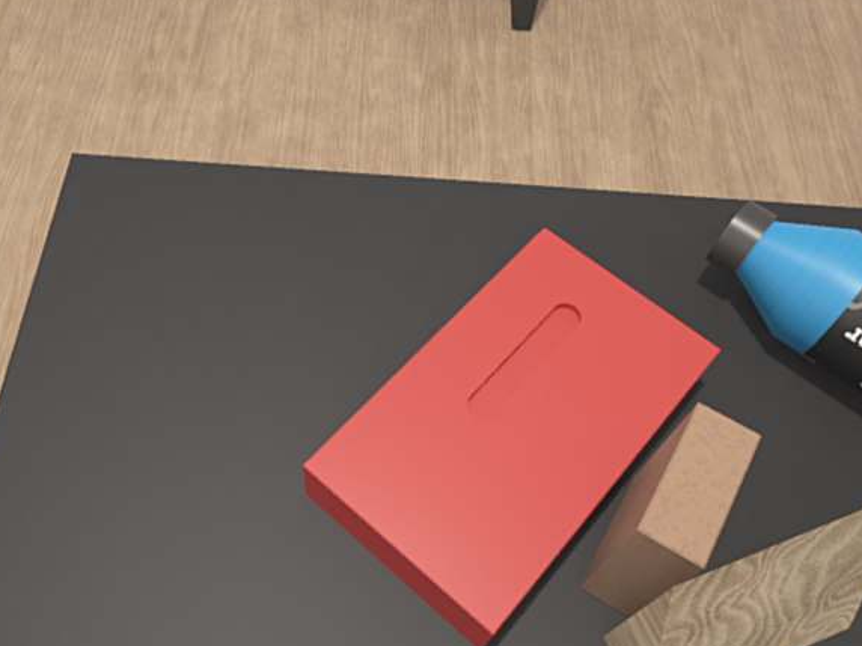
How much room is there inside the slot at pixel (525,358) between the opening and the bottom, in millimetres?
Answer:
4 mm.
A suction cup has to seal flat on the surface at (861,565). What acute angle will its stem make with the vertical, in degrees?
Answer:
68°.
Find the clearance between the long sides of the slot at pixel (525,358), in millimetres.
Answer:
11 mm.
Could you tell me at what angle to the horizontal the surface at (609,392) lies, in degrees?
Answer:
0°.
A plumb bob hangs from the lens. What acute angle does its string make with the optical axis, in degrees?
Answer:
31°.
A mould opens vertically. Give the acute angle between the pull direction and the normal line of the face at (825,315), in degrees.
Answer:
61°.
